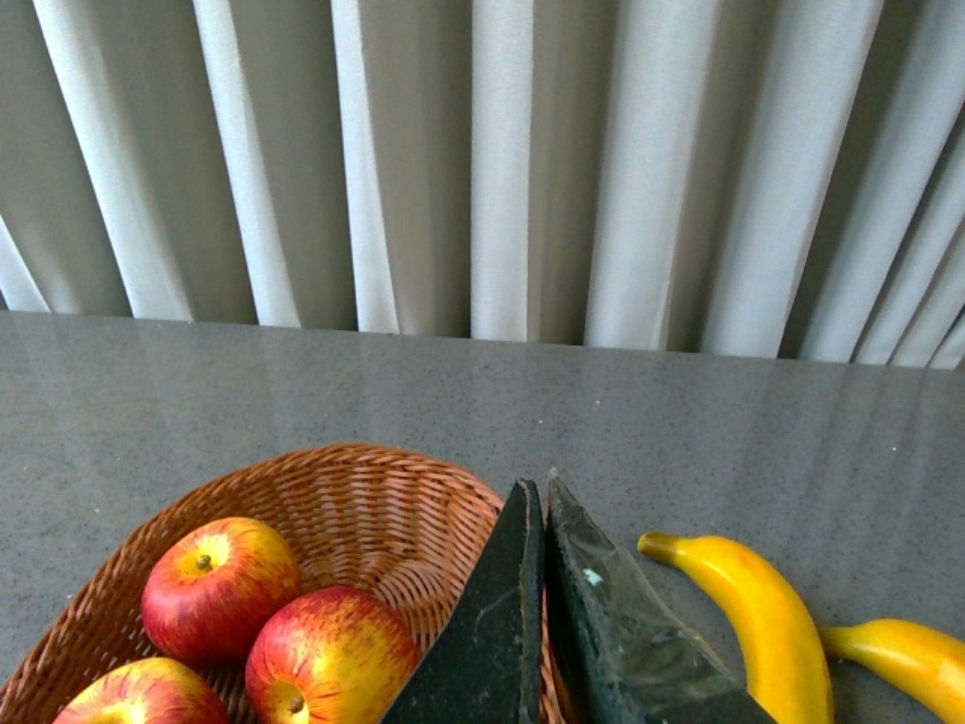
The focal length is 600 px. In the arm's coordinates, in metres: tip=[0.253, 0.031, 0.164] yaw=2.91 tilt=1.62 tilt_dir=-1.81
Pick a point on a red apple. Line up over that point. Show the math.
Red apple: at (229, 573)
Where the gripper would land: below the image
Error right in the image ≈ -0.128 m
Error up in the image ≈ 0.136 m
Image right, in the arm's axes = (cos(yaw), sin(yaw)) = (cos(2.91), sin(2.91)) = (-0.973, 0.230)
Image up, in the arm's axes = (-sin(yaw), cos(yaw)) = (-0.230, -0.973)
Move = error right * image right + error up * image up = -0.128 * (-0.973, 0.230) + 0.136 * (-0.230, -0.973) = (0.093, -0.162) m
New position = tip + move = (0.253, 0.031) + (0.093, -0.162) = (0.346, -0.131) m
Distance to move = sqrt(0.093^2 + (-0.162)^2) = 0.187 m
Lined up already (within 0.02 m)? 0.187 >= 0.02, so no
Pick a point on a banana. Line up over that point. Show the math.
Banana: at (920, 659)
Where the gripper would land: below the image
Error right in the image ≈ 0.237 m
Error up in the image ≈ 0.133 m
Image right, in the arm's axes = (cos(yaw), sin(yaw)) = (cos(2.91), sin(2.91)) = (-0.973, 0.230)
Image up, in the arm's axes = (-sin(yaw), cos(yaw)) = (-0.230, -0.973)
Move = error right * image right + error up * image up = 0.237 * (-0.973, 0.230) + 0.133 * (-0.230, -0.973) = (-0.261, -0.075) m
New position = tip + move = (0.253, 0.031) + (-0.261, -0.075) = (-0.008, -0.044) m
Distance to move = sqrt((-0.261)^2 + (-0.075)^2) = 0.272 m
Lined up already (within 0.02 m)? 0.272 >= 0.02, so no
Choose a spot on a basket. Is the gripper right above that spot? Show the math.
Basket: at (394, 524)
Where the gripper would land: below the image
Error right in the image ≈ -0.059 m
Error up in the image ≈ 0.229 m
Image right, in the arm's axes = (cos(yaw), sin(yaw)) = (cos(2.91), sin(2.91)) = (-0.973, 0.230)
Image up, in the arm's axes = (-sin(yaw), cos(yaw)) = (-0.230, -0.973)
Move = error right * image right + error up * image up = -0.059 * (-0.973, 0.230) + 0.229 * (-0.230, -0.973) = (0.005, -0.236) m
New position = tip + move = (0.253, 0.031) + (0.005, -0.236) = (0.258, -0.205) m
Distance to move = sqrt(0.005^2 + (-0.236)^2) = 0.236 m
Lined up (within 0.02 m)? 0.236 >= 0.02, so no
